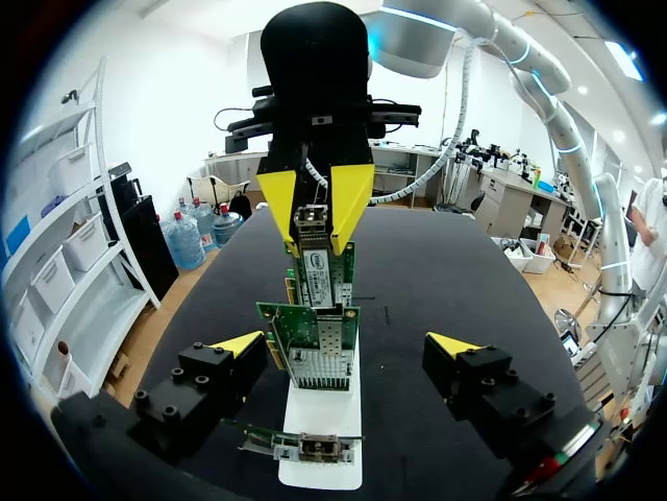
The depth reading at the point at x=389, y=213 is 61.5 cm.
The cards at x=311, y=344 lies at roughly 15.2 cm from the camera.
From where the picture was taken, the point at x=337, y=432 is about 16.8 cm away.
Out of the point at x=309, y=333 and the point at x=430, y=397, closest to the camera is the point at x=309, y=333.
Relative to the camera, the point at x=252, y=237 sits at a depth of 48.8 cm.
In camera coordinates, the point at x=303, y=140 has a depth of 13.8 cm.
